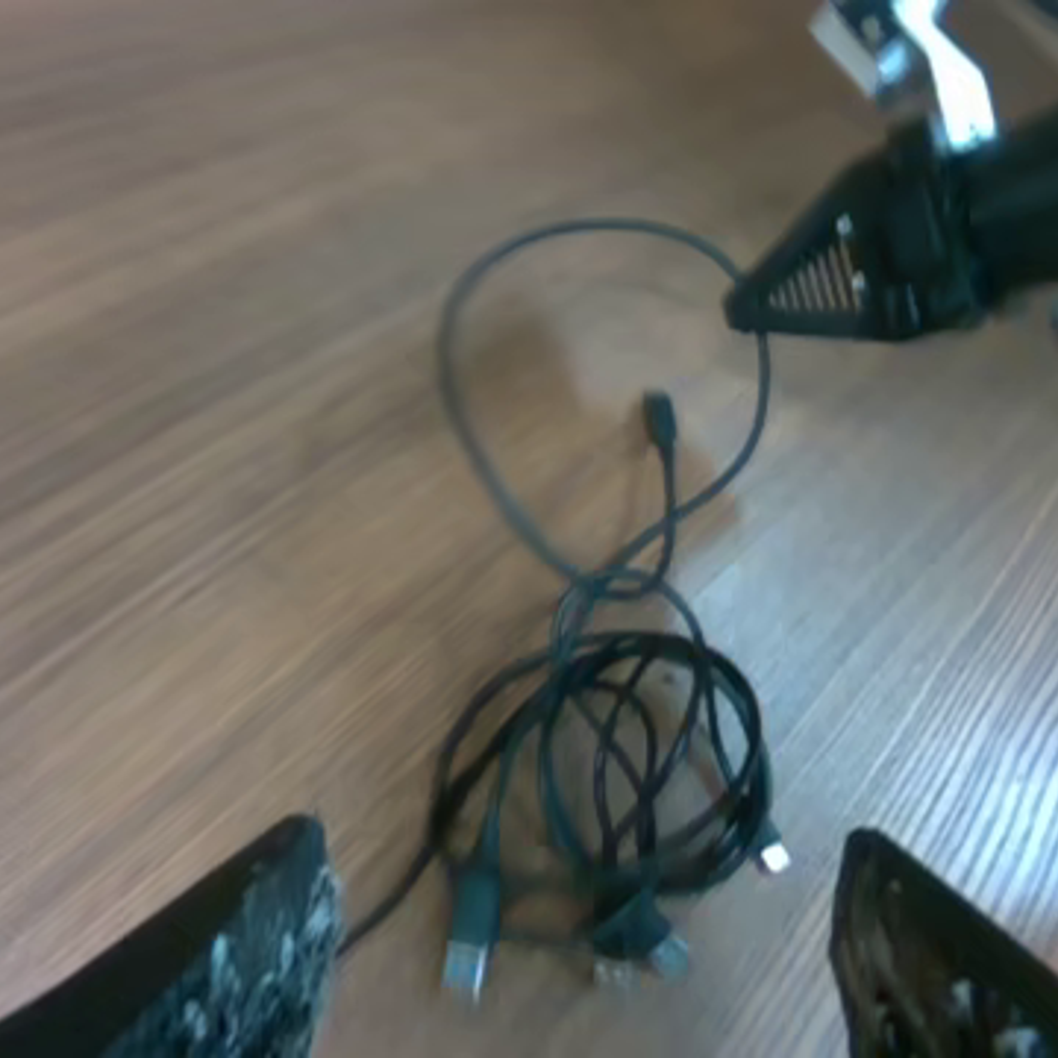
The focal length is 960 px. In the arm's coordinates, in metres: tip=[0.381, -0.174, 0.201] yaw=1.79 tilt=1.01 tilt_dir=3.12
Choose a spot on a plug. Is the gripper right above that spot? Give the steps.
Plug: pixel (480, 883)
Going straight down, the gripper lands at: (316, 989)
Gap right in the image ≈ 0.044 m
Gap up in the image ≈ 0.030 m
Image right, in the arm's axes = (cos(yaw), sin(yaw)) = (cos(1.79), sin(1.79)) = (-0.217, 0.976)
Image up, in the arm's axes = (-sin(yaw), cos(yaw)) = (-0.976, -0.217)
Move = gap right × image right + gap up × image up = 0.044 × (-0.217, 0.976) + 0.030 × (-0.976, -0.217) = (-0.039, 0.036) m
Target = tip + move = (0.381, -0.174) + (-0.039, 0.036) = (0.342, -0.138) m
Length of the move = √((-0.039)² + 0.036²) = 0.053 m
Lined up (within 0.02 m)? 0.053 ≥ 0.02, so no
